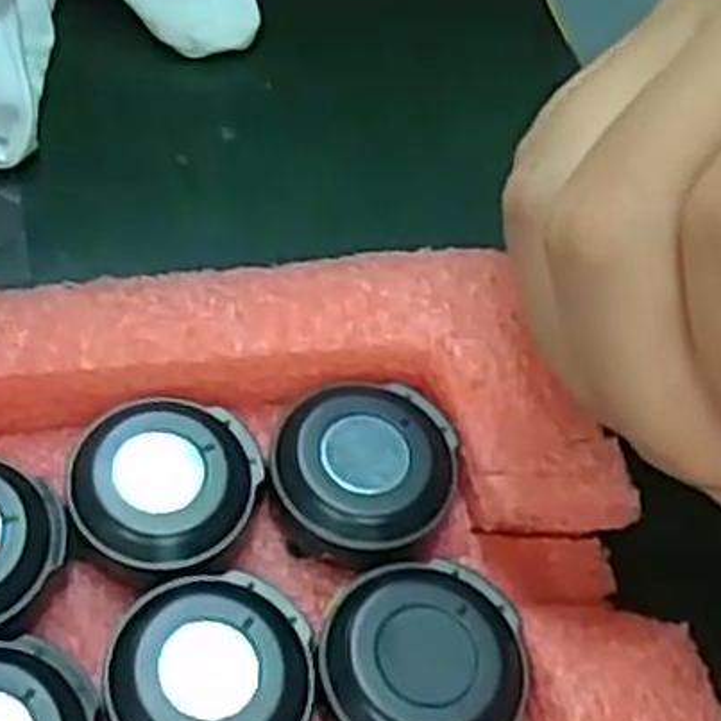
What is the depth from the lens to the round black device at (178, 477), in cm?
18.8
